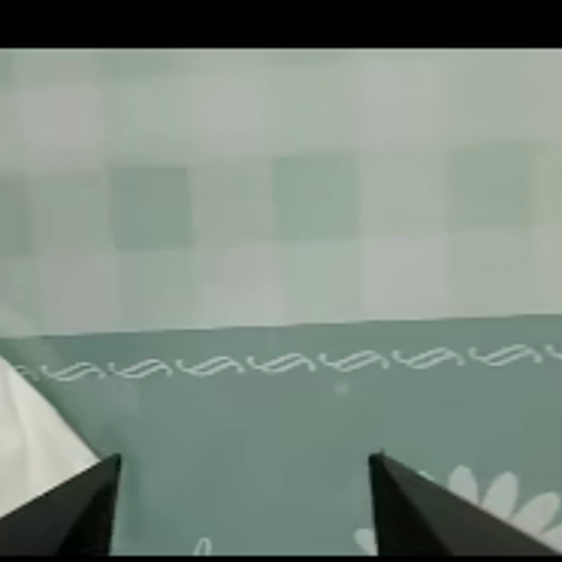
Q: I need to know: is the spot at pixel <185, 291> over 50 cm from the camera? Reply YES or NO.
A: NO.
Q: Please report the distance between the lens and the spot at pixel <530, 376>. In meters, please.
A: 0.338 m.
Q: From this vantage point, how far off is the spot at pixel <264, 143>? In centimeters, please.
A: 33.9 cm.
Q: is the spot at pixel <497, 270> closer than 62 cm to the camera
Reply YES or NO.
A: YES.
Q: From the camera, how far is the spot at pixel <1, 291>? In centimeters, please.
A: 34.3 cm.
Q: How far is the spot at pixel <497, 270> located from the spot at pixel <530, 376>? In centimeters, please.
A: 5.3 cm.
